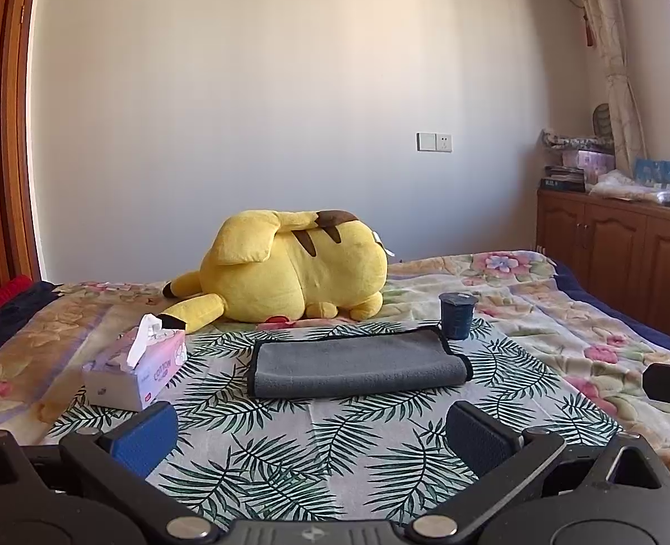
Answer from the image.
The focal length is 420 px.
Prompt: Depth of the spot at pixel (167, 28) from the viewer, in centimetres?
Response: The depth is 147.3 cm.

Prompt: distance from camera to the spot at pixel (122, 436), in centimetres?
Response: Close to 9.4 cm.

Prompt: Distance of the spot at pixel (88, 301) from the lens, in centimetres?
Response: About 81.0 cm.

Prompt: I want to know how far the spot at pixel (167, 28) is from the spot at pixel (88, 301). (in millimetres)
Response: Best guess: 1313 mm.

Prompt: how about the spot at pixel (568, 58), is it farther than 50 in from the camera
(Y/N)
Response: Y

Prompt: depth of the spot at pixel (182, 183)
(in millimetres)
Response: Around 1650 mm.

